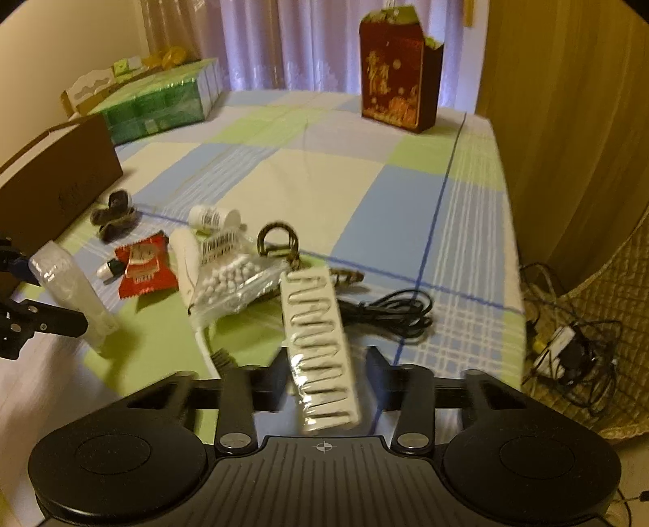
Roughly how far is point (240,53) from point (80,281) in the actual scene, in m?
1.652

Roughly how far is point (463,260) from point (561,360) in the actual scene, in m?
0.410

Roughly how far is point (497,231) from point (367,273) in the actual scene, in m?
0.151

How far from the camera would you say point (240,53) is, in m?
1.242

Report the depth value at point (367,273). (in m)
0.244

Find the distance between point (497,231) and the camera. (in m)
0.270

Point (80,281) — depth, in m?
0.155

